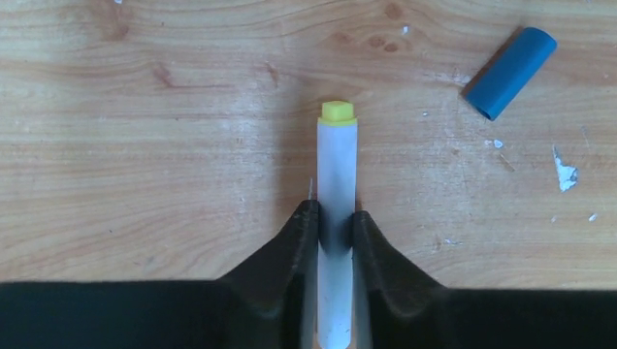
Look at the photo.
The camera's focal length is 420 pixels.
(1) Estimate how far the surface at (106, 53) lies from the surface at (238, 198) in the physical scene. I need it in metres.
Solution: 0.064 m
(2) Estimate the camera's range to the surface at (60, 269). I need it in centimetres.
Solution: 16.4 cm
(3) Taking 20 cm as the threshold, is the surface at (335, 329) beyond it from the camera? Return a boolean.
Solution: False
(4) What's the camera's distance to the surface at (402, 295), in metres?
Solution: 0.072 m
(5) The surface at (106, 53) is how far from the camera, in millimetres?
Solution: 141 mm
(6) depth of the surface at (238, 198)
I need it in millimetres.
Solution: 152 mm
